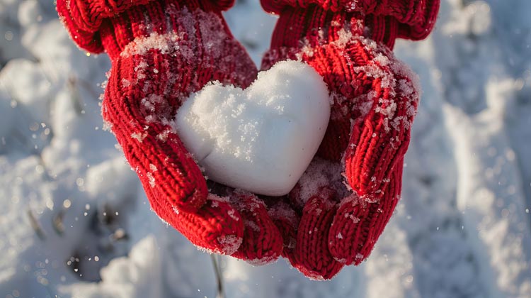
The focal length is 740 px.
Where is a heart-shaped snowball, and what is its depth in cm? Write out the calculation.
Position in the image: (258, 128)
Opposite edges: (190, 150), (328, 103)
Size in pixels = √((328 − 190)² + (150 − 103)²) = 146 px
Real size ≈ 9.8 cm
Distance from the camera = focal length × real size ÷ size in pixels = 740 × 9.8 ÷ 146 = 49.7 cm
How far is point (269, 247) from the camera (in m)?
0.476
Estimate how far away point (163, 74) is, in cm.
50.1
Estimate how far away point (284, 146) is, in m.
0.492
